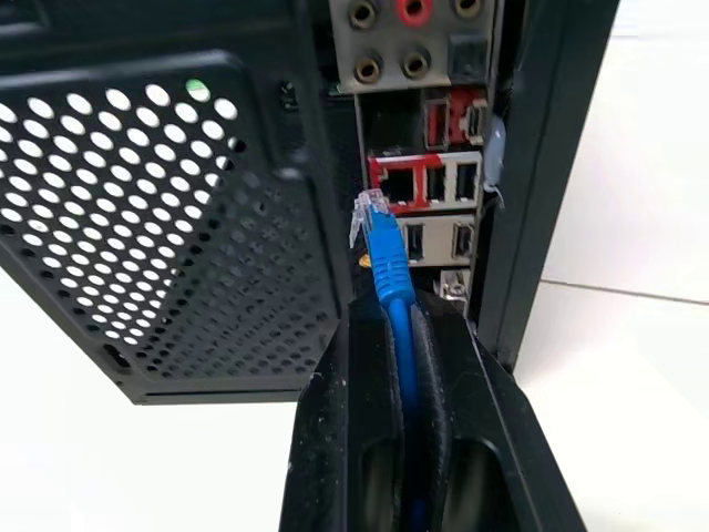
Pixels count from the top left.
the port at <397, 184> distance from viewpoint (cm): 13.0
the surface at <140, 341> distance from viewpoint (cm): 18.5
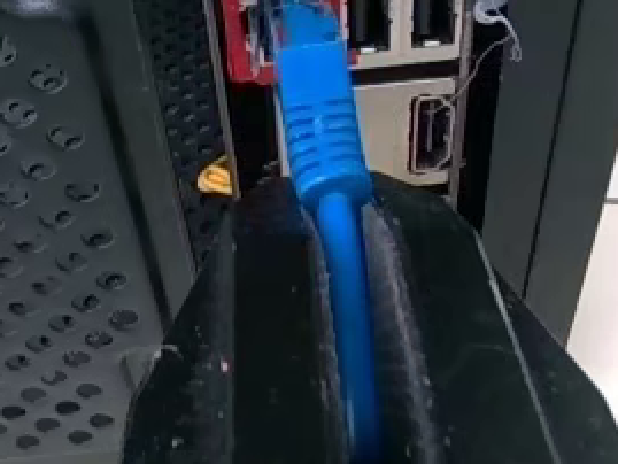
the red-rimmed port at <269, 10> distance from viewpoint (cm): 11.3
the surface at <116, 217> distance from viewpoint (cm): 13.9
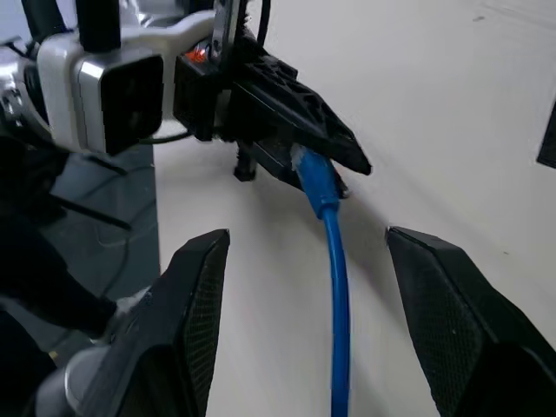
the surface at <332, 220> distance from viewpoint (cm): 11.7
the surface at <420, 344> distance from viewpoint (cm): 8.1
